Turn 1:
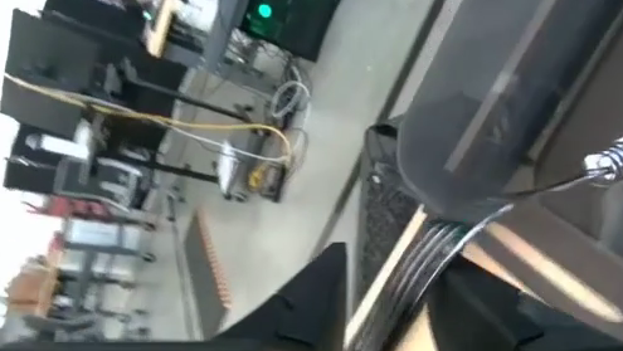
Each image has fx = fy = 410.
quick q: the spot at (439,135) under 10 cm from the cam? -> no
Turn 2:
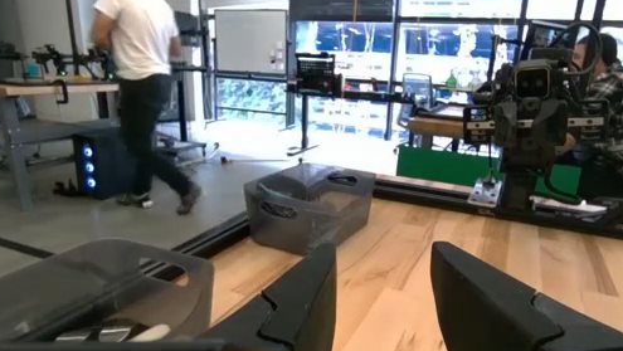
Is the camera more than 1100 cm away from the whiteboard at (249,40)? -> no
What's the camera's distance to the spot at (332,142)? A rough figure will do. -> 463 cm
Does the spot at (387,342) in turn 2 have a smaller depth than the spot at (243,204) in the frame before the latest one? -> yes
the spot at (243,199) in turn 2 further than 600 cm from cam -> no
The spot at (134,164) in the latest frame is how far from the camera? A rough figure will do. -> 333 cm
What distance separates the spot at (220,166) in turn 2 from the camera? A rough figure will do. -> 417 cm
